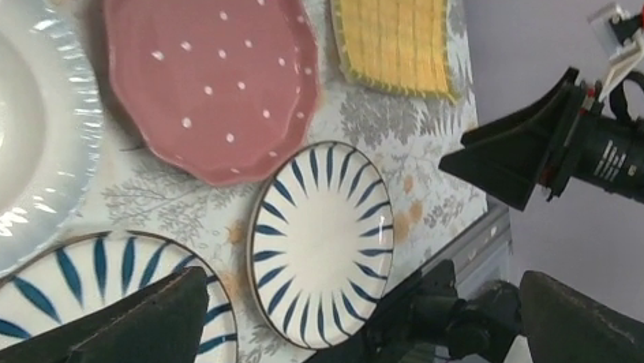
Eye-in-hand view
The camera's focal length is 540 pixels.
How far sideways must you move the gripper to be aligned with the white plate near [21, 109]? 198 mm left
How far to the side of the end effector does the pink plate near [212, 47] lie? 120 mm left
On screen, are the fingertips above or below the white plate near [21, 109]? below
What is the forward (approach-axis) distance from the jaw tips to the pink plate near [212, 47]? 282 mm
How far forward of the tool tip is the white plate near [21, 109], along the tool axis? 158 mm
